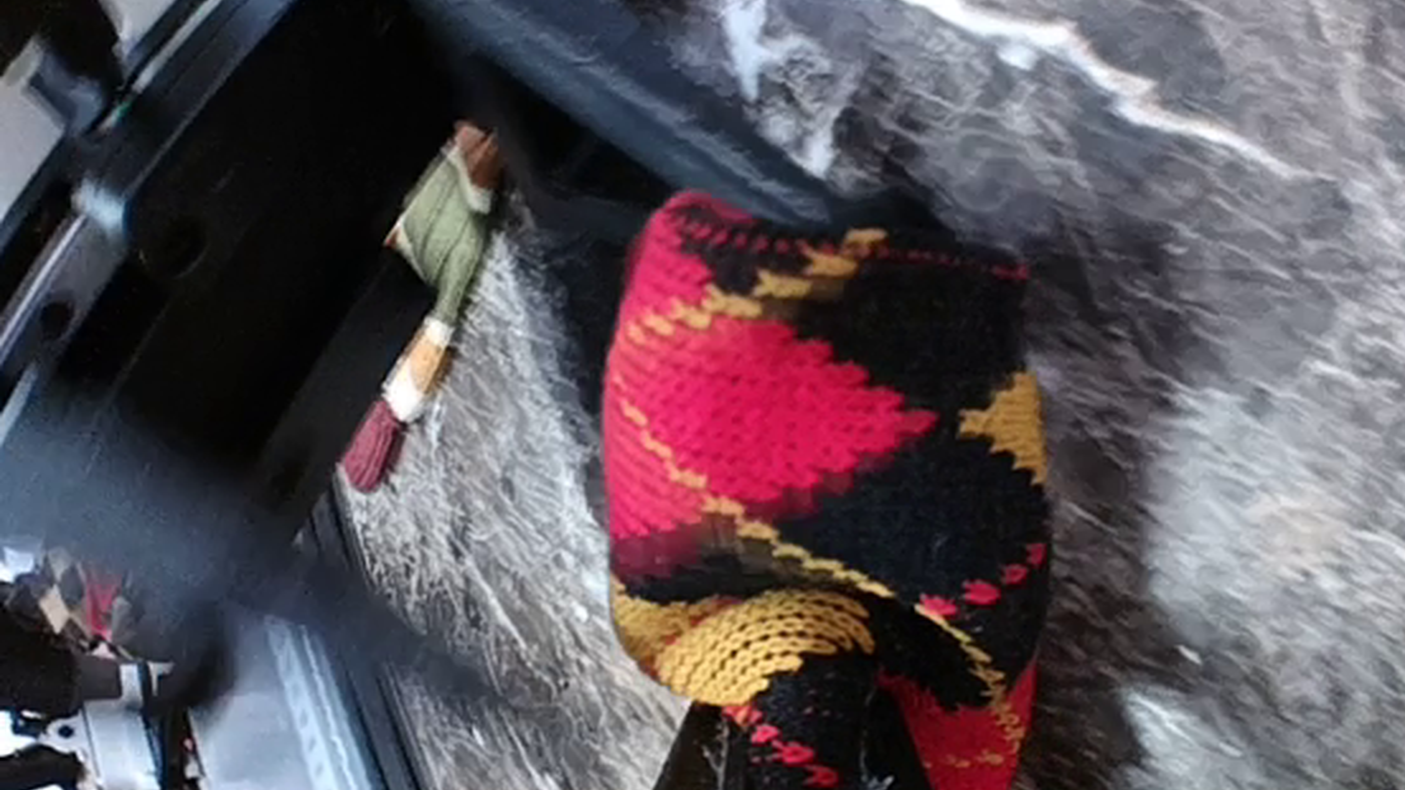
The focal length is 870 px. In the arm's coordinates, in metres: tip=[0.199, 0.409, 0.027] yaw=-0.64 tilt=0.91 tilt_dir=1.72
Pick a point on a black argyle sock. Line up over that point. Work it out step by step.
Black argyle sock: pixel (814, 453)
Going straight down, the gripper lands at: (887, 703)
Gap right in the picture: about 0.019 m (measured parallel to the ground, though from here the point appears left of the landing spot)
Gap up in the picture: about 0.035 m
Picture right, in the arm's axes = (cos(yaw), sin(yaw)) = (cos(-0.64), sin(-0.64)) = (0.802, -0.597)
Picture up, in the arm's axes = (-sin(yaw), cos(yaw)) = (0.597, 0.802)
Move = gap right * picture right + gap up * picture up = 0.019 * (0.802, -0.597) + 0.035 * (0.597, 0.802) = (0.036, 0.017) m
Goal = tip + move = (0.199, 0.409) + (0.036, 0.017) = (0.235, 0.426) m
Length of the move = sqrt(0.036^2 + 0.017^2) = 0.040 m
Lined up to begin with (within 0.02 m)? 0.040 >= 0.02, so no
